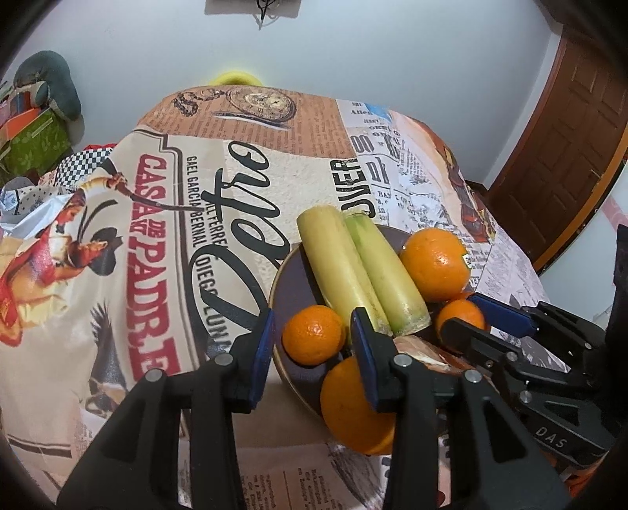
is the surface at x=238, y=430 behind the surface at x=386, y=390 depth-wise
Answer yes or no.

Yes

Camera-to-surface at x=262, y=437 range?

It's about 11.2 centimeters away.

What's the distance from my viewpoint to the surface at x=426, y=101?

Estimated at 111.4 centimeters.

